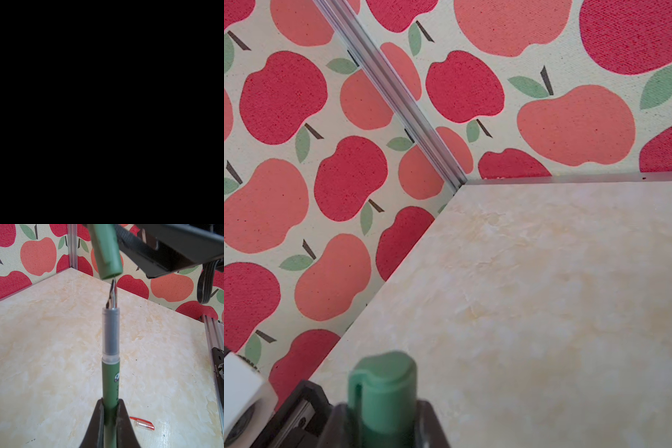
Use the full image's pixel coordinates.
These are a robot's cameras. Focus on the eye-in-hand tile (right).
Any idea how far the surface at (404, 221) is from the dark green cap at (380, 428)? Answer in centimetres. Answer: 77.7 centimetres or so.
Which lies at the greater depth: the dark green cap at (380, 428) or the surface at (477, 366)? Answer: It's the surface at (477, 366).
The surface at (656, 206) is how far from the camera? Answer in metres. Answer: The surface at (656, 206) sits about 0.506 metres away.
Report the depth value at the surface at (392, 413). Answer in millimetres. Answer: Depth: 80 millimetres.
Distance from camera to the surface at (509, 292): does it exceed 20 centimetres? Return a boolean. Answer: True
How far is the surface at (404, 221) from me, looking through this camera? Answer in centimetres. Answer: About 85.0 centimetres from the camera.
